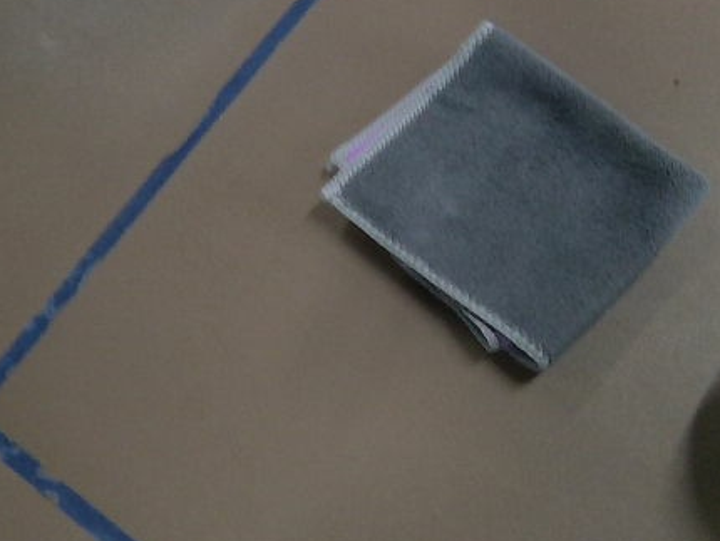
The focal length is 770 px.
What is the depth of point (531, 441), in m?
0.319
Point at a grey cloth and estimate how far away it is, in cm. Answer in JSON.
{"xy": [516, 191], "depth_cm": 33.7}
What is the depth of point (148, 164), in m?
0.370
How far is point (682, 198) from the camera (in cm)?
32.8
